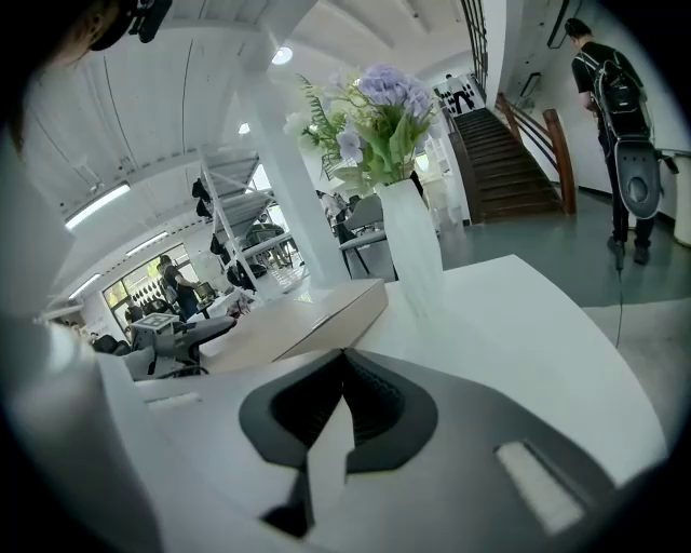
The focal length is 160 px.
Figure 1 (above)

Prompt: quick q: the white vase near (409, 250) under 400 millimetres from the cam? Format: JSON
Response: {"value": true}

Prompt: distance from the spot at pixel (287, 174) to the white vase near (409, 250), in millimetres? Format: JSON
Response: {"value_mm": 1193}

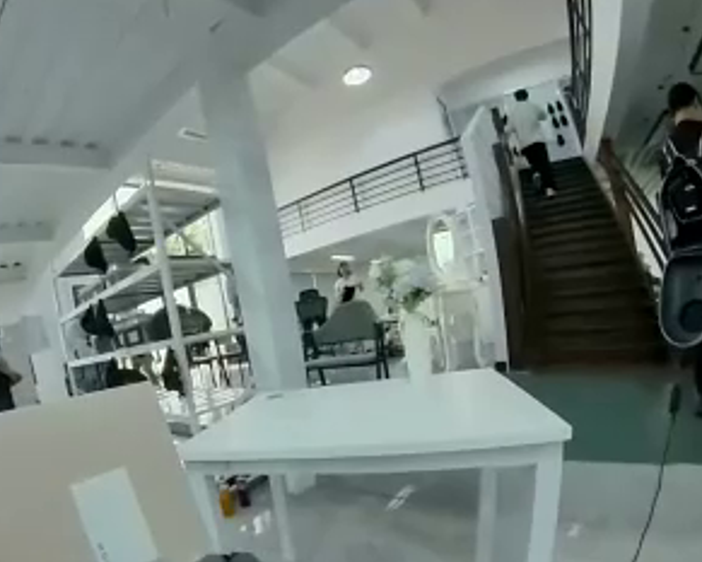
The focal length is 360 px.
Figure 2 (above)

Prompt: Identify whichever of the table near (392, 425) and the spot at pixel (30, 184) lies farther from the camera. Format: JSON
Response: {"value": "spot at pixel (30, 184)"}

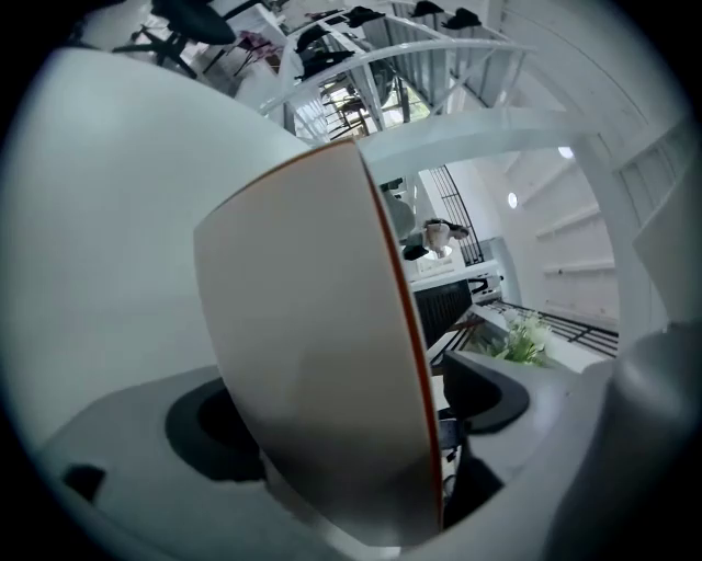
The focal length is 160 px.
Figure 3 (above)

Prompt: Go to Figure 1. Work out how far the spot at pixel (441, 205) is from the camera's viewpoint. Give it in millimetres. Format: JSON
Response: {"value_mm": 2242}

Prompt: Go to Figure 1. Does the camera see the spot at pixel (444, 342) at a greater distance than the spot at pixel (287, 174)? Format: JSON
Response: {"value": false}

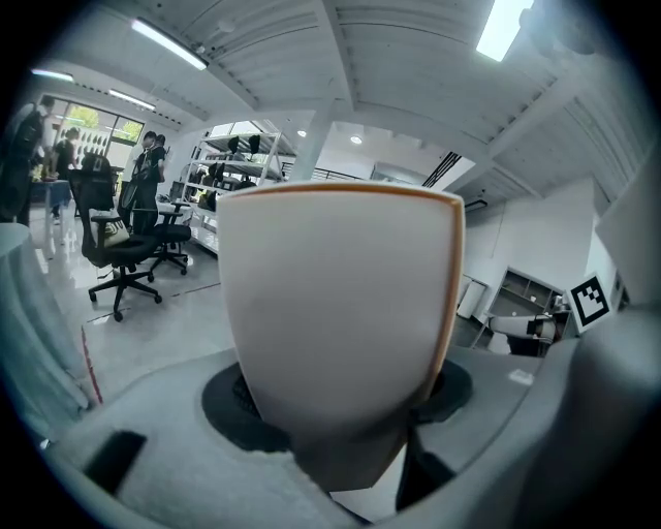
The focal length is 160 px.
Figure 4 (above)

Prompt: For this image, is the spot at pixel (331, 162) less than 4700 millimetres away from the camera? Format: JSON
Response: {"value": false}

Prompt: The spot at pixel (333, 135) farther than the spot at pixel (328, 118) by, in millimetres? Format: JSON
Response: {"value_mm": 4992}

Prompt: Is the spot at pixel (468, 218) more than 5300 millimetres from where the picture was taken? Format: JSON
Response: {"value": false}

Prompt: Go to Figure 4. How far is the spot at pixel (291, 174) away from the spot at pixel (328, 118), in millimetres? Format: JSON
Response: {"value_mm": 1053}

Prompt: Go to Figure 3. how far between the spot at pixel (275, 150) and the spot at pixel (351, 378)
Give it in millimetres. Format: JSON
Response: {"value_mm": 257}

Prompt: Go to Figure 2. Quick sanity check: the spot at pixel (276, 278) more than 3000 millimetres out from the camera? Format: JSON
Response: {"value": false}

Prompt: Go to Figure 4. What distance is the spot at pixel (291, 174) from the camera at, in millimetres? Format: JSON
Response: {"value_mm": 1962}

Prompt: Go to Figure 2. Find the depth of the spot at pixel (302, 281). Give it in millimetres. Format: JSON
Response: {"value_mm": 9275}

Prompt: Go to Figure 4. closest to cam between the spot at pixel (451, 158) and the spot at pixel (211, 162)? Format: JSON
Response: {"value": "spot at pixel (211, 162)"}

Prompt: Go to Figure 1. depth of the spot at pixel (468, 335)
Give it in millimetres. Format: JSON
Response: {"value_mm": 183}

